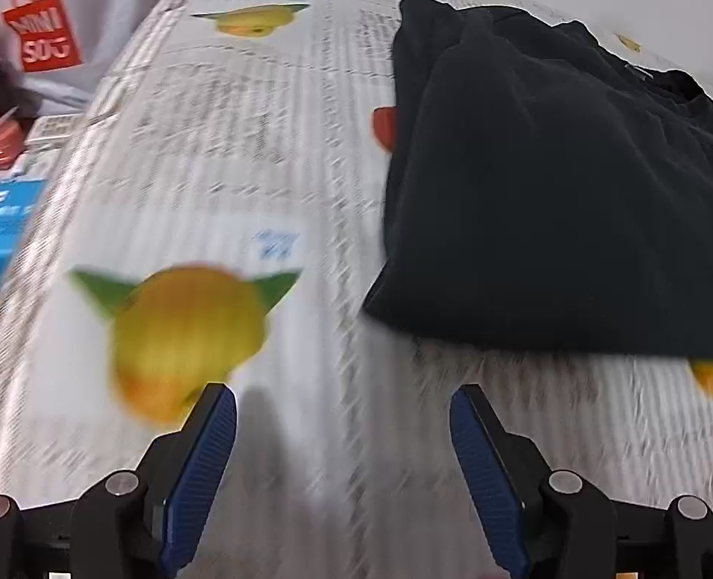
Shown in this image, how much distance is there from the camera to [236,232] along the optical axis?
0.167 metres

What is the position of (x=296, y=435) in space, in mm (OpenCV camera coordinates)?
(-17, 43, 129)

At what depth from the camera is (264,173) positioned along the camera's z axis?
0.617 ft

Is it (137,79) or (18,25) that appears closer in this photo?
(137,79)

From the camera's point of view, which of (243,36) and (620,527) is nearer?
(620,527)

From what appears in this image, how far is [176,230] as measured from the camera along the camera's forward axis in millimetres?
163

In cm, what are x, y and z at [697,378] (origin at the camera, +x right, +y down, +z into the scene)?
(16.1, 4.3, 16.8)

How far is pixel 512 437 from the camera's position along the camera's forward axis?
0.086 metres

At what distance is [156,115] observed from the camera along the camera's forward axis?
20.1cm

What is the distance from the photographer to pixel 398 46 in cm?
26.5

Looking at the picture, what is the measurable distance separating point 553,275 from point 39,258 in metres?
0.197

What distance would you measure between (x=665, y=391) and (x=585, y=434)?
54 mm

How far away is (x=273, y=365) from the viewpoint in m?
0.141

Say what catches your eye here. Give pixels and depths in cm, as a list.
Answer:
- fruit-print tablecloth (232, 176): 18.4 cm

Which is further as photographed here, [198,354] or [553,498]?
[198,354]

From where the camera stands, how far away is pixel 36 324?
13.0 cm

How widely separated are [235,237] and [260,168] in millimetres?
41

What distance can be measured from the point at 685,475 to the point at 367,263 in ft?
0.523
